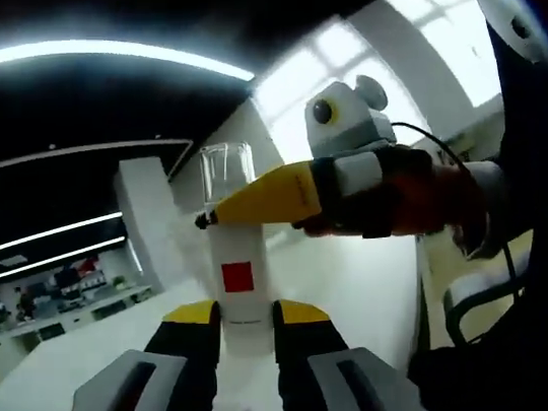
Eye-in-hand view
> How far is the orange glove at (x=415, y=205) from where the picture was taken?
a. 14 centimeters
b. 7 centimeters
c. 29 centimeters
a
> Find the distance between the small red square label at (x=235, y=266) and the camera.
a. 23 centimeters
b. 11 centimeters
b
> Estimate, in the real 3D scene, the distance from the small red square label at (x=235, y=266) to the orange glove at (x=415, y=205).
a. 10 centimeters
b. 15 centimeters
b
